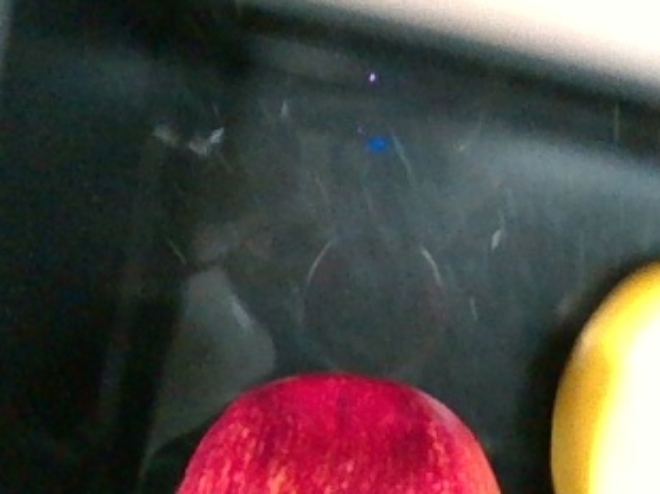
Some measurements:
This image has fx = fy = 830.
Input: What's the length of the vector from the spot at pixel (179, 67) to the spot at pixel (286, 320)? Give it in centimeters.
Output: 8.4 cm
Input: How much distance separates the camera from the spot at pixel (286, 320)? Give it in centimeters.
Output: 26.2 cm
Input: What depth does the camera see the spot at pixel (437, 405) at? Give it in centimeters.
Output: 16.3 cm
Input: Quick check: how far is the spot at pixel (450, 111) from the spot at pixel (435, 211)? Give it in centimeters.
Output: 3.0 cm
Input: How far is the spot at pixel (539, 18) from me, looking through this camera? Give it in centimeters.
Output: 23.9 cm
Input: Estimate the camera's range to the spot at pixel (450, 111). Give it in centimeters.
Output: 24.6 cm
Input: Estimate how far from the lens the spot at pixel (435, 211) is. Give it in centimeters.
Output: 25.1 cm
Input: how far is it the spot at pixel (539, 18) to the spot at pixel (322, 101)
Give it in centimeters.
Output: 6.8 cm
